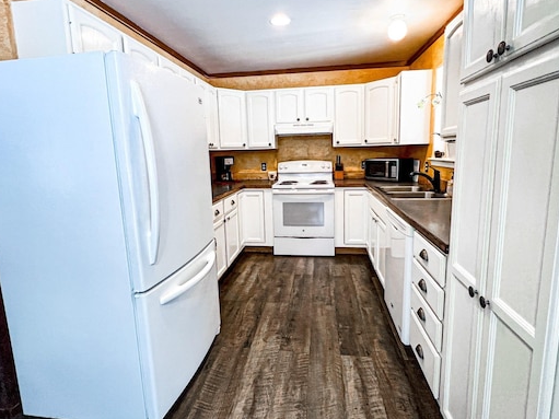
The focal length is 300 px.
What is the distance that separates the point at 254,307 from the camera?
8.28ft

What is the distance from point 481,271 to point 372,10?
2149 mm

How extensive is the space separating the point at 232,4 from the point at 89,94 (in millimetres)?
1467

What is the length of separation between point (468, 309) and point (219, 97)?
3425 mm

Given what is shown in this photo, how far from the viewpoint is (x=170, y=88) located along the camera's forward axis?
142 centimetres

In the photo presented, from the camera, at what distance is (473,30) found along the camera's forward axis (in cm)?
105

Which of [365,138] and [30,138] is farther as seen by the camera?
[365,138]

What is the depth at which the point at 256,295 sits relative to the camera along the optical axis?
272 centimetres

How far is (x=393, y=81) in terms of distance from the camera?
3188 millimetres

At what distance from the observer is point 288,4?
6.93 ft

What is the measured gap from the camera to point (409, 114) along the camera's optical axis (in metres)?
3.09

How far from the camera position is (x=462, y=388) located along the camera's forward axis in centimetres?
119

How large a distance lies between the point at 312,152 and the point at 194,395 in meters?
3.09

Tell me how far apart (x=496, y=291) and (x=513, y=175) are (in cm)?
36

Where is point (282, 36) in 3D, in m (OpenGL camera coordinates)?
(0.03, 1.64, -2.72)

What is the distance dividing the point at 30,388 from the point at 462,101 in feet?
7.80

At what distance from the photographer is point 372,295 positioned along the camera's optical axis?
8.75 feet

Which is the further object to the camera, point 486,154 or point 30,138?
point 30,138

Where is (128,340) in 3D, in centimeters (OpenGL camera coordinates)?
(-68, -58, -137)

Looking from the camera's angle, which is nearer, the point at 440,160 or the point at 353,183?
the point at 440,160

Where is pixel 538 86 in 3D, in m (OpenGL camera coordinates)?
(0.64, 0.30, -0.71)

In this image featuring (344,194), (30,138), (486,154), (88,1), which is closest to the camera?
(486,154)

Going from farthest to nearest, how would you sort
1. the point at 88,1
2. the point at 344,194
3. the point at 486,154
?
the point at 344,194 → the point at 88,1 → the point at 486,154
